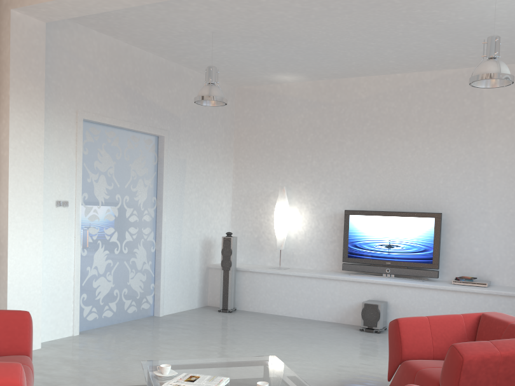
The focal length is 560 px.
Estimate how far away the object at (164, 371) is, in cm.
404.7
